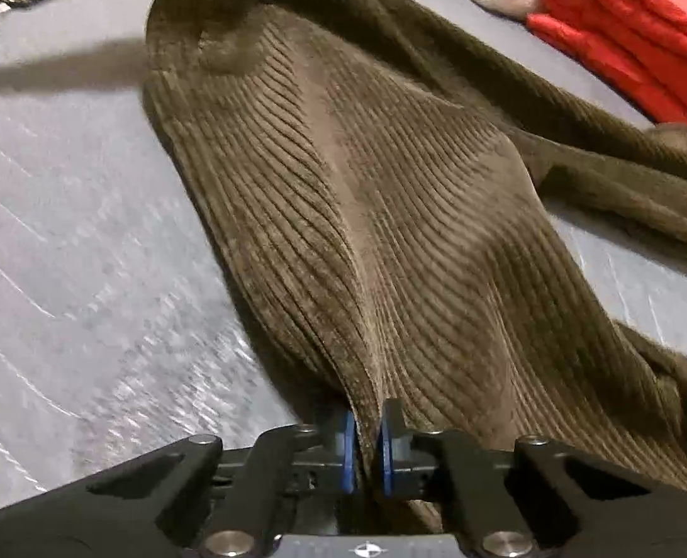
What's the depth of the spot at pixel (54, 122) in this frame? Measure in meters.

Approximately 0.262 meters.

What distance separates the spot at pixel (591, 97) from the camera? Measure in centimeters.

Approximately 61.9 centimeters.

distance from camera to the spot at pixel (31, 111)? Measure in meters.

Approximately 0.267 meters.

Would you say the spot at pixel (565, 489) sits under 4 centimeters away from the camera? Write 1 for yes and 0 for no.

0

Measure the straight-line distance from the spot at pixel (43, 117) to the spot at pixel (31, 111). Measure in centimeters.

Approximately 1.8 centimeters.

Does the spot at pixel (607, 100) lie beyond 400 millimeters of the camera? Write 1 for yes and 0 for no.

1

